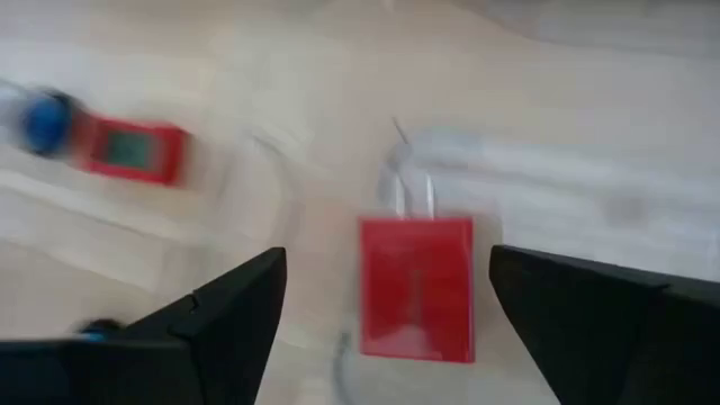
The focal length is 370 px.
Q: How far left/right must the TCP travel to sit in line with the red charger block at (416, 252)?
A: right: 0.5 in
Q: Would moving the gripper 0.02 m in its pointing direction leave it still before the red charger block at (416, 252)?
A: yes
